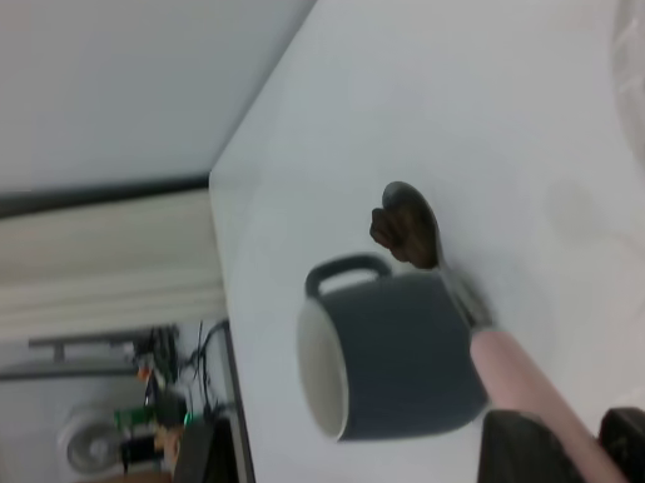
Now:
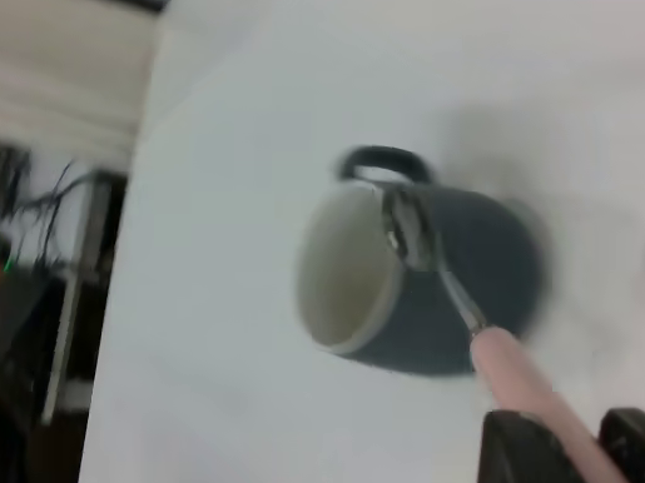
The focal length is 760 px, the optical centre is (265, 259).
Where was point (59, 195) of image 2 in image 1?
[202, 349]
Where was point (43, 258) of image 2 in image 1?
[207, 405]
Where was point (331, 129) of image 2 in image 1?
[333, 244]
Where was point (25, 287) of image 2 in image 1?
[200, 435]
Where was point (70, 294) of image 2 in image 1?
[236, 431]
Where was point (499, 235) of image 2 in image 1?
[428, 308]
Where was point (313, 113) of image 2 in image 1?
[319, 234]
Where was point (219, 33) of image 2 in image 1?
[247, 187]
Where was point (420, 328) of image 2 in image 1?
[383, 404]
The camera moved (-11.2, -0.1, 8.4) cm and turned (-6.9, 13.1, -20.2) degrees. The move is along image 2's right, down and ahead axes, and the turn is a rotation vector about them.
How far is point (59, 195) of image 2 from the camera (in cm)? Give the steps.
Same point in image 1: (202, 349)
Lens distortion: small
Corrected for the turn = (202, 349) rotated by (6.9, -13.1, 20.2) degrees = (12, 201)
Shift in x = 12 - 59 = -47 px
Pixels from centre = 12 - 265 = -253 px
Depth = (focal length * move right - pixels from centre * move ahead) / shift = (760 * (-11.2) - (-253) * 8.4) / (-47) = (-8512 - (-2125.2)) / (-47) = -6386.8 / (-47) = 135.9 cm
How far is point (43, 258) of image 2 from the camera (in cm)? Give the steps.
Same point in image 1: (207, 405)
Lens distortion: small
Corrected for the turn = (207, 405) rotated by (6.9, -13.1, 20.2) degrees = (-2, 257)
Shift in x = -2 - 43 = -45 px
Pixels from centre = -2 - 265 = -267 px
Depth = (focal length * move right - pixels from centre * move ahead) / shift = (760 * (-11.2) - (-267) * 8.4) / (-45) = (-8512 - (-2242.8)) / (-45) = -6269.2 / (-45) = 139.3 cm
